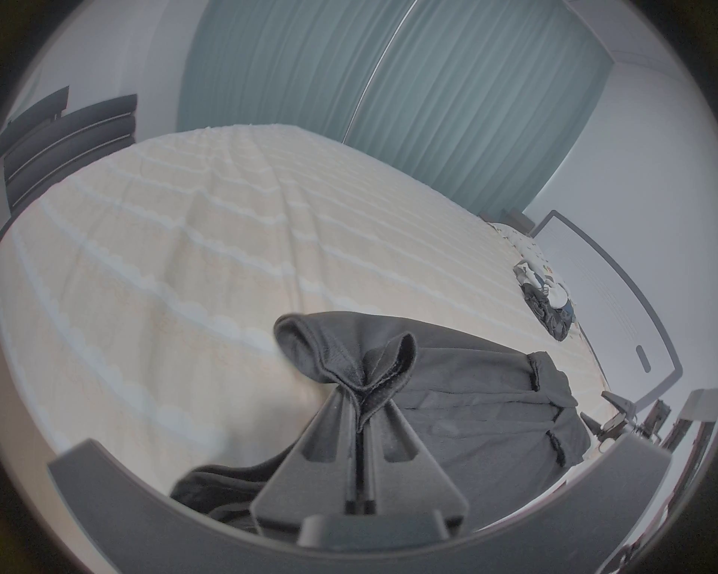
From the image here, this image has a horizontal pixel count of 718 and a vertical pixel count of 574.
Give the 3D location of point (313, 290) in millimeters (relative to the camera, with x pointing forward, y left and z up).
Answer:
(185, 44, -4)

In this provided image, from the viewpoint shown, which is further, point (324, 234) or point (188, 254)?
point (324, 234)

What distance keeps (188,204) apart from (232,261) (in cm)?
12.0

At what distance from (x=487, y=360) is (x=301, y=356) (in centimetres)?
22.1

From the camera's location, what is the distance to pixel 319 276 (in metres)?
0.203

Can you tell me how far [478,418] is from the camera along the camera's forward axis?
0.530ft

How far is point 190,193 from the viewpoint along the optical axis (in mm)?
197

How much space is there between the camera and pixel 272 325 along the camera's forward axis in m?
0.147

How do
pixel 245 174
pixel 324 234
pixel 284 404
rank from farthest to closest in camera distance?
pixel 245 174 → pixel 324 234 → pixel 284 404

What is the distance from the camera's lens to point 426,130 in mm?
1133

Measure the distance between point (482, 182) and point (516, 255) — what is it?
815 mm

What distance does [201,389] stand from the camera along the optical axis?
0.093 meters

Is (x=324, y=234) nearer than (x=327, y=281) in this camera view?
No

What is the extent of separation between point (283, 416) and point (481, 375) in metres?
0.218

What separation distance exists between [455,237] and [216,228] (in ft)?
1.965

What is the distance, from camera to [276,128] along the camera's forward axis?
742 millimetres

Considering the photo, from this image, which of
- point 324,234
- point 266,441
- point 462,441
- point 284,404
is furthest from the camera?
point 324,234

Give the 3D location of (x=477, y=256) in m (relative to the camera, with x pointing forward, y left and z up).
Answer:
(0.534, -0.366, 0.095)

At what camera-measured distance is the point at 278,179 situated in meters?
0.310

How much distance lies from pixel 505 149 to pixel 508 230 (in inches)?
27.76

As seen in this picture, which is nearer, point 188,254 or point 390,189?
point 188,254

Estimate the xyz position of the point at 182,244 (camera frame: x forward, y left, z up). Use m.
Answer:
(0.150, 0.175, 0.042)

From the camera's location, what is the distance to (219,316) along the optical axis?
0.130 m
